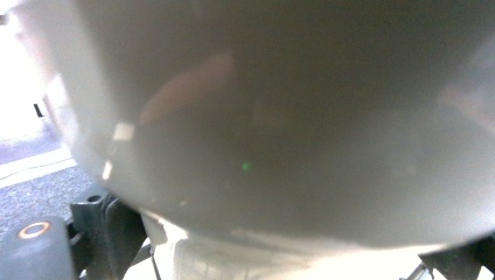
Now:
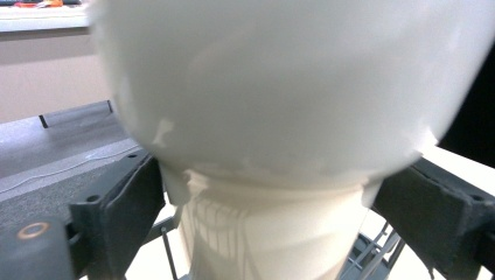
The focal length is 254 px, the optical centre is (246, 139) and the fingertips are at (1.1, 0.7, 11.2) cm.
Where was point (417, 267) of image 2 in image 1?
out of view
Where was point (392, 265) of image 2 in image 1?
out of view
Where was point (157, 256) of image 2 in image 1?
[144, 274]
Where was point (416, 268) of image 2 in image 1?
out of view
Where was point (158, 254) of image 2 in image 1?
[146, 273]
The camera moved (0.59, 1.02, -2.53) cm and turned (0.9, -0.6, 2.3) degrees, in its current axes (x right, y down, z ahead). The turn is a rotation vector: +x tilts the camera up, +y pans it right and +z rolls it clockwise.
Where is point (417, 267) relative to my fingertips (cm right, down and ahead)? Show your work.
Match in image 1: out of view, so can't triangulate
Estimated depth ≈ 24.4 cm
Right of the camera ≈ 16.7 cm
Down from the camera ≈ 12.5 cm
Offset = (right, down, depth) - fingertips = (16.7, 12.5, 24.4) - (1.1, 0.7, 11.2) = (15.6, 11.8, 13.2) cm
If I closed now, would that point be between the fingertips? no
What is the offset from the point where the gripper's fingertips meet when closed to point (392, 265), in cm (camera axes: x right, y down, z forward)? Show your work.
Match in image 1: out of view, so can't triangulate
Estimated depth ≈ 24.5 cm
Right of the camera ≈ 14.3 cm
Down from the camera ≈ 12.3 cm
Offset = (right, down, depth) - fingertips = (14.3, 12.3, 24.5) - (1.1, 0.7, 11.2) = (13.2, 11.6, 13.3) cm
If I closed now, would that point be between the fingertips? no
